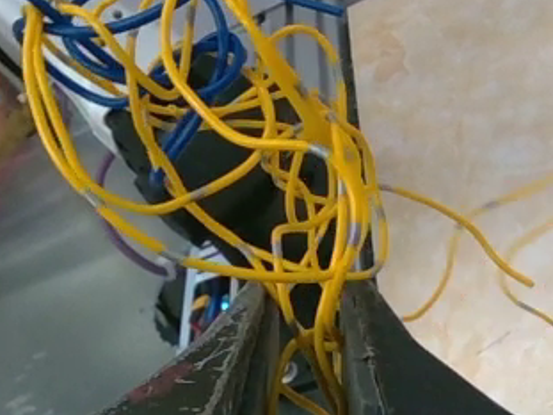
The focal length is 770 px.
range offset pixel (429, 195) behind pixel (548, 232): 6.4 centimetres
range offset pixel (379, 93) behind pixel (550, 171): 13.0 centimetres
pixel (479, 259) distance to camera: 41.9 centimetres
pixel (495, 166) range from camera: 45.4 centimetres
